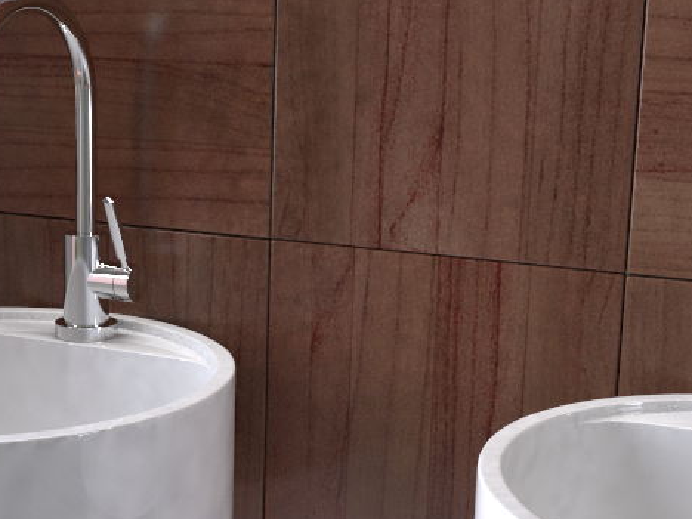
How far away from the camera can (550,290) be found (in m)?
1.09

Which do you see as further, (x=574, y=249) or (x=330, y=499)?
(x=330, y=499)

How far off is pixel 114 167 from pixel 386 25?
0.98 ft

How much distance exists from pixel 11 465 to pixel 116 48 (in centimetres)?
47

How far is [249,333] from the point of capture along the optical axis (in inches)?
47.0

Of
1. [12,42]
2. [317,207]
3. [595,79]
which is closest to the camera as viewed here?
[595,79]

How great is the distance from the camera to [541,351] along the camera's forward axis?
1.10 m

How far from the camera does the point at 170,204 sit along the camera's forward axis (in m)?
1.20

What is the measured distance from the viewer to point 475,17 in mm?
1075

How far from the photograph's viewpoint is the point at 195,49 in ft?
3.84

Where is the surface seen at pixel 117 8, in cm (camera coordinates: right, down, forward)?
(-21, -23, 119)

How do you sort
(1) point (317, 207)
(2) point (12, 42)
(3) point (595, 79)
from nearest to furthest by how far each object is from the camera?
(3) point (595, 79) → (1) point (317, 207) → (2) point (12, 42)

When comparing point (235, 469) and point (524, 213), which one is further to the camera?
point (235, 469)

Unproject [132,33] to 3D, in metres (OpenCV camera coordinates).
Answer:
(-0.19, -0.21, 1.19)

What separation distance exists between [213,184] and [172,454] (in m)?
0.32

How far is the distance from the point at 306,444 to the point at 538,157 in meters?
0.34

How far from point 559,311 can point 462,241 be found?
0.10 meters

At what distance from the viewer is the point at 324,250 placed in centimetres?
115

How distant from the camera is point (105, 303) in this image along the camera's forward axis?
3.90ft

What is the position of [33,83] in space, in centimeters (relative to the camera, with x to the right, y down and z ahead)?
(-30, -17, 124)

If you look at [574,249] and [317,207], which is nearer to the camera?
[574,249]

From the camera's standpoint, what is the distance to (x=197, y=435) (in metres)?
0.97

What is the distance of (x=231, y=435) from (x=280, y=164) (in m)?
0.25
